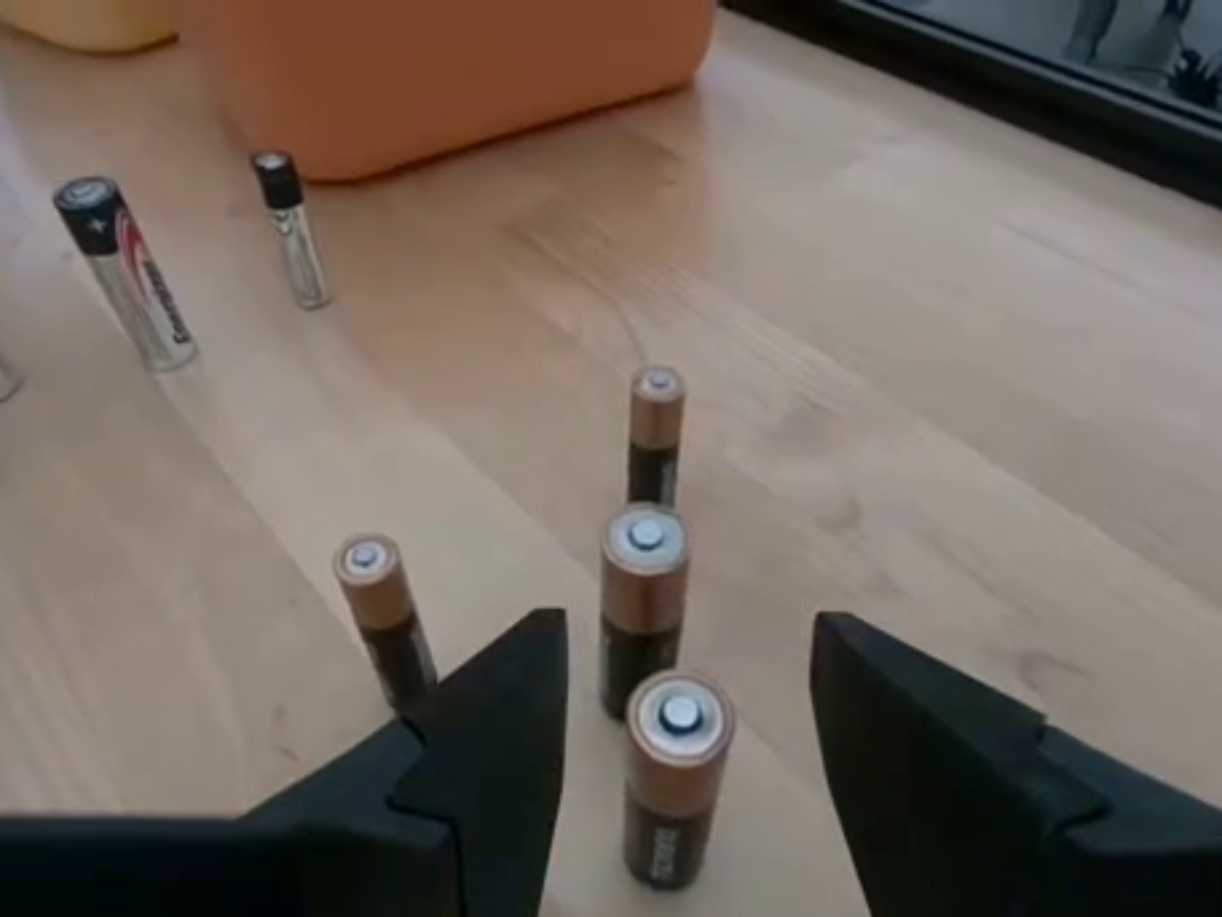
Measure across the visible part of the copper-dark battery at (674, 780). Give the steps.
Physical span ~ 1.2 cm
Endpoints: (628, 778), (719, 782)
Span in pixels = sqrt((719 - 628)**2 + (782 - 778)**2) = 91 px
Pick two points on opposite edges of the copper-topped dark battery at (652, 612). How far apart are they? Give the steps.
Physical span ~ 1.3 cm
Endpoints: (601, 612), (682, 612)
Span in pixels = 682 - 601 = 81 px
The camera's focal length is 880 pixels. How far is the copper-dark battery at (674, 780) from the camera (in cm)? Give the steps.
Distance = focal length * physical span / span in pixels = 880 * 1.2 / 91 = 11.6 cm
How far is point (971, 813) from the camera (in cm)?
6.9
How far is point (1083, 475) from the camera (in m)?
0.206
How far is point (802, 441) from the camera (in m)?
0.214
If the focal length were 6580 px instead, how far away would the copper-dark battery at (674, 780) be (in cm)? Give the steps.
Distance = focal length * physical span / span in pixels = 6580 * 1.2 / 91 = 86.8 cm
